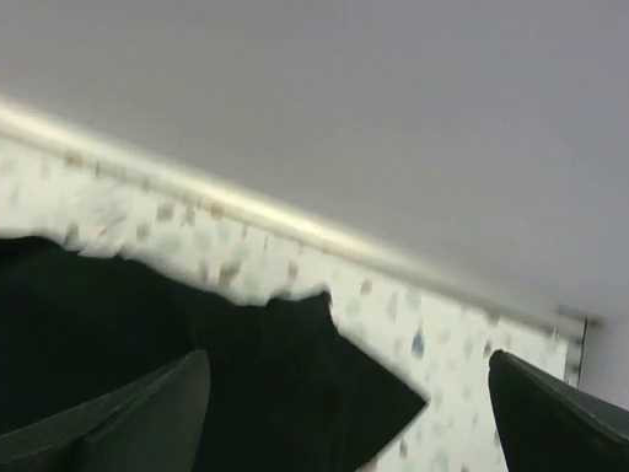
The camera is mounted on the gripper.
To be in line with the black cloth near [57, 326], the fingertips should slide 20.5 cm left.
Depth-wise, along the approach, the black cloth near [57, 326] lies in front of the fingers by 11.9 cm.
